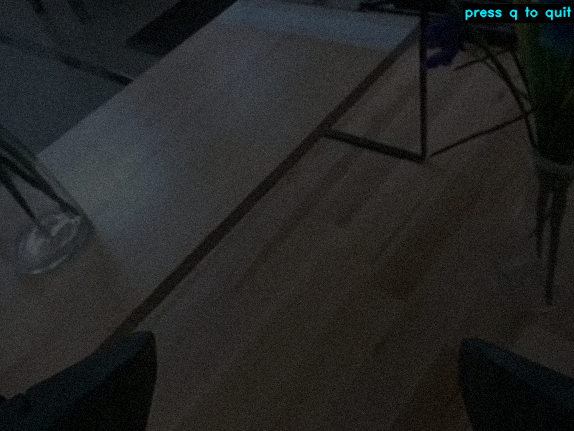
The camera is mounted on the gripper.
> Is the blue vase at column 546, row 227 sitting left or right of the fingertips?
Right!
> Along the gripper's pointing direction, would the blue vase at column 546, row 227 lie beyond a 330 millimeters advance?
No
